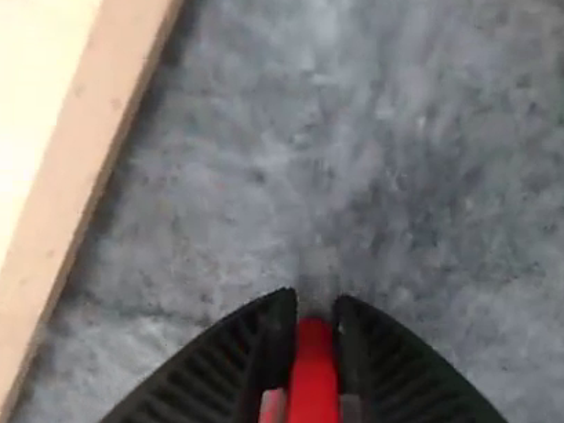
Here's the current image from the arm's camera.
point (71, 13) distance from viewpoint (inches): 4.4
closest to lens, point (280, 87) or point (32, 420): point (280, 87)
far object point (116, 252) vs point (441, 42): point (116, 252)
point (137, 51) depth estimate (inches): 4.2
